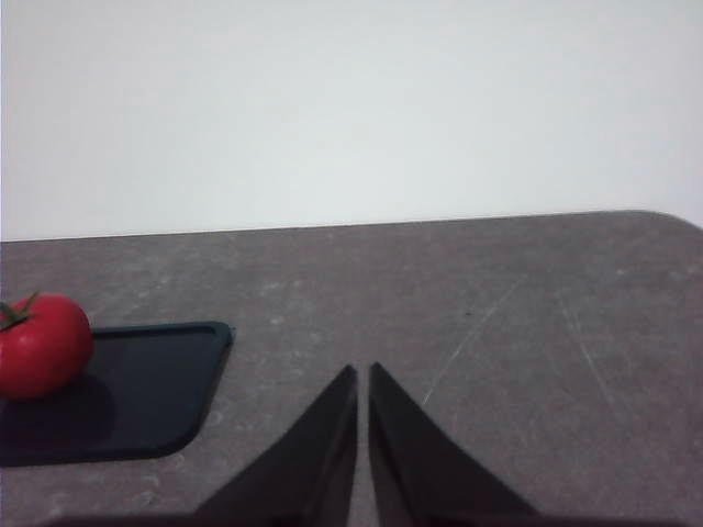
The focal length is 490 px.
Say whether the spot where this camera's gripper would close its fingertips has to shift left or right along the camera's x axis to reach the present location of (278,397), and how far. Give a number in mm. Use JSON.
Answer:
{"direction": "left", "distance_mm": 63}

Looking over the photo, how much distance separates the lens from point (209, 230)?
2.396 feet

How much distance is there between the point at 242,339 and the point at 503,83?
48.7 cm

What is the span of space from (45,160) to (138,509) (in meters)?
0.57

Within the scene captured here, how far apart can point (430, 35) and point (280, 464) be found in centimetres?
66.2

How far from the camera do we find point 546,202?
744 millimetres

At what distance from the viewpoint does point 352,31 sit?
63.9 cm

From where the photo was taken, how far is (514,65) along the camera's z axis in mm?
665

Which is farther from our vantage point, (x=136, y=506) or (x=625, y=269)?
(x=625, y=269)

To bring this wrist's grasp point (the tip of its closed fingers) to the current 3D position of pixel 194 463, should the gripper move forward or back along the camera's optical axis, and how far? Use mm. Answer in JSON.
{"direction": "forward", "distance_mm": 196}

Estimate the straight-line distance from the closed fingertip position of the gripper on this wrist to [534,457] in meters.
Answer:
0.24

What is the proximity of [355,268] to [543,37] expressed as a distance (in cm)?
39.4

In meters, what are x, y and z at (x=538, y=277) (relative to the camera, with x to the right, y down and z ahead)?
(0.201, 0.017, 0.558)

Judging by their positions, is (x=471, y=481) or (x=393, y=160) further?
(x=393, y=160)

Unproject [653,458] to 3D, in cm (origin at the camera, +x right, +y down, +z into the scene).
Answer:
(18.2, 12.2, 30.9)

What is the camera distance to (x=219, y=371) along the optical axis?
410 mm

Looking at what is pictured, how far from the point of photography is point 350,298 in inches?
20.62

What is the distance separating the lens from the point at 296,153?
69.4 cm

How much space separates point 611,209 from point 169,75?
657 mm

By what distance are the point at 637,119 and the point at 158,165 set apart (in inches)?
26.53

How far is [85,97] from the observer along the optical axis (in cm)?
65.1

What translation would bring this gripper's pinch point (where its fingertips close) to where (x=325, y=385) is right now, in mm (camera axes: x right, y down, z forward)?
(-28, 68, 266)

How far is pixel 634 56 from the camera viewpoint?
668 millimetres

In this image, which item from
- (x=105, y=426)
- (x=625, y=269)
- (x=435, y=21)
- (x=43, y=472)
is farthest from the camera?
(x=435, y=21)

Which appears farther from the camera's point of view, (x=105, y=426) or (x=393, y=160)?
(x=393, y=160)

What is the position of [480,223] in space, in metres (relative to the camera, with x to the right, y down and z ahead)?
(0.178, -0.057, 0.735)

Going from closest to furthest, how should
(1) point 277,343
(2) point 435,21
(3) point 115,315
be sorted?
(1) point 277,343 → (3) point 115,315 → (2) point 435,21
